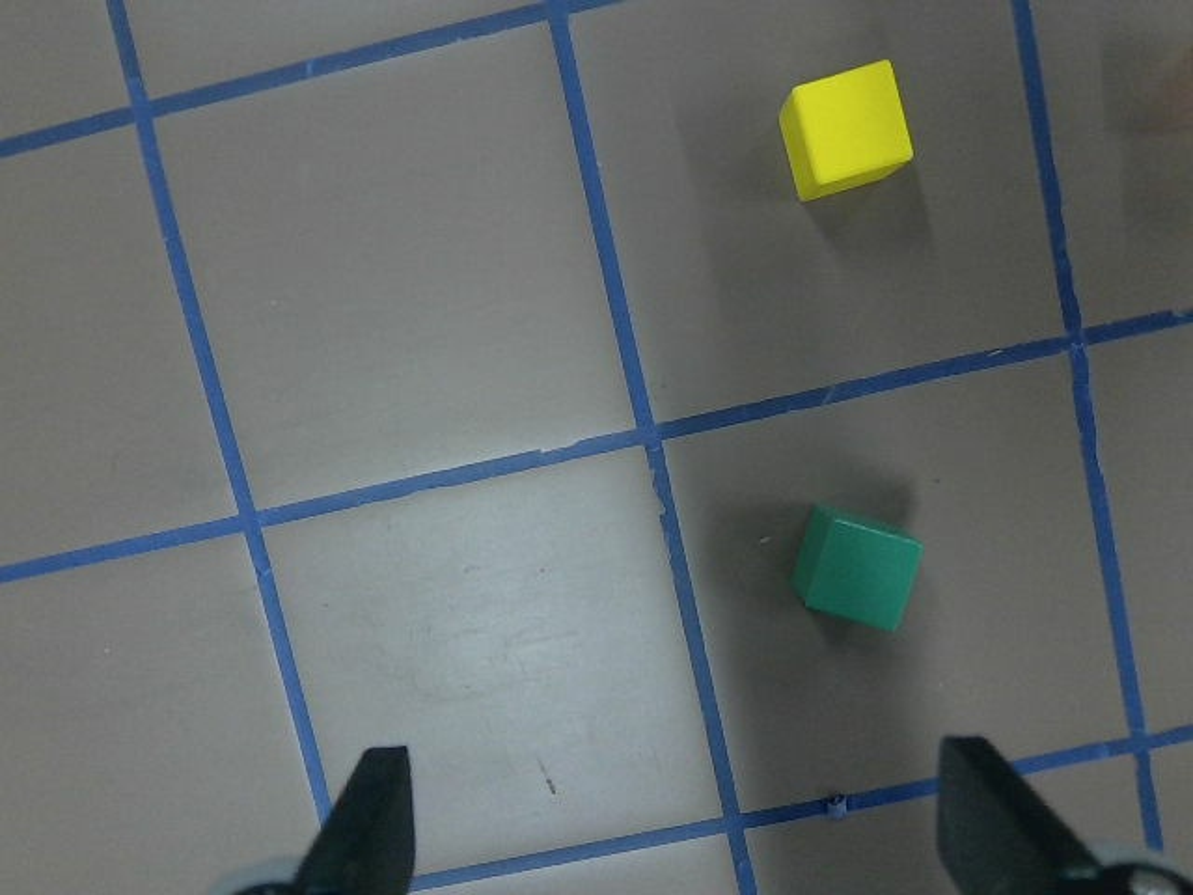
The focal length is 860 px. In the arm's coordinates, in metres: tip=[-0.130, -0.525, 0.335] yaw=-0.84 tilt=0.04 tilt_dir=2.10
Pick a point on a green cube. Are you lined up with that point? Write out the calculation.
Green cube: pixel (854, 567)
Where the gripper would land: (649, 493)
Gap right in the image ≈ 0.107 m
Gap up in the image ≈ -0.032 m
Image right, in the arm's axes = (cos(yaw), sin(yaw)) = (cos(-0.84), sin(-0.84)) = (0.667, -0.745)
Image up, in the arm's axes = (-sin(yaw), cos(yaw)) = (0.745, 0.667)
Move = gap right × image right + gap up × image up = 0.107 × (0.667, -0.745) + (-0.032) × (0.745, 0.667) = (0.048, -0.101) m
Target = tip + move = (-0.130, -0.525) + (0.048, -0.101) = (-0.082, -0.626) m
Length of the move = √(0.048² + (-0.101)²) = 0.112 m
Lined up (within 0.02 m)? 0.112 ≥ 0.02, so no
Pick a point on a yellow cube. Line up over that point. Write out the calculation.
Yellow cube: pixel (843, 122)
Where the gripper would land: (649, 493)
Gap right in the image ≈ 0.095 m
Gap up in the image ≈ 0.193 m
Image right, in the arm's axes = (cos(yaw), sin(yaw)) = (cos(-0.84), sin(-0.84)) = (0.667, -0.745)
Image up, in the arm's axes = (-sin(yaw), cos(yaw)) = (0.745, 0.667)
Move = gap right × image right + gap up × image up = 0.095 × (0.667, -0.745) + 0.193 × (0.745, 0.667) = (0.207, 0.058) m
Target = tip + move = (-0.130, -0.525) + (0.207, 0.058) = (0.077, -0.467) m
Length of the move = √(0.207² + 0.058²) = 0.215 m
Already lined up (within 0.02 m)? 0.215 ≥ 0.02, so no
